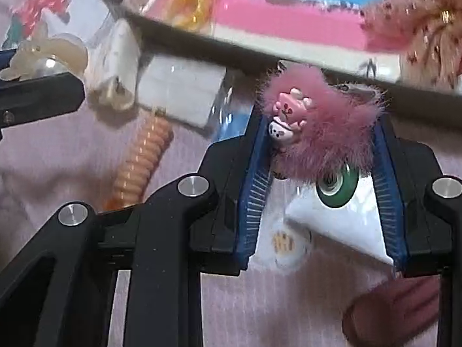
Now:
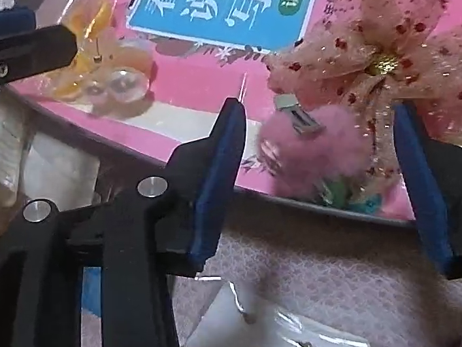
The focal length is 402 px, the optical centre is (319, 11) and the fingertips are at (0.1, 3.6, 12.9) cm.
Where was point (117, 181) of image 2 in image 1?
[239, 88]
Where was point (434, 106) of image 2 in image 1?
out of view
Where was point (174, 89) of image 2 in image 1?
[283, 27]
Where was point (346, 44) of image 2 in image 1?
out of view
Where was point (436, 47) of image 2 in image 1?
out of view
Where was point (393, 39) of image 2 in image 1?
out of view
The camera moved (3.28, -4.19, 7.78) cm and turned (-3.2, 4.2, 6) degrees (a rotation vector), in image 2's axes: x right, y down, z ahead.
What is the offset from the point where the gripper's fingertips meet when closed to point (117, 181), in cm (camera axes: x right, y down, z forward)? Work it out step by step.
In image 1: (239, 88)
Lens distortion: too large to triangulate
Depth ≈ 15.8 cm
Right of the camera ≈ -9.4 cm
Down from the camera ≈ 7.9 cm
Offset = (right, down, depth) - fingertips = (-9.4, 7.9, 15.8) - (0.1, 3.6, 12.9) = (-9.5, 4.3, 2.9) cm
Between the fingers? no
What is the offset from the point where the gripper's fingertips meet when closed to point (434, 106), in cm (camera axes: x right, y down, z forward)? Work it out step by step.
In image 1: out of view, so can't triangulate
Depth ≈ 14.7 cm
Right of the camera ≈ 4.4 cm
Down from the camera ≈ 3.7 cm
Offset = (right, down, depth) - fingertips = (4.4, 3.7, 14.7) - (0.1, 3.6, 12.9) = (4.3, 0.1, 1.8) cm
Between the fingers? no
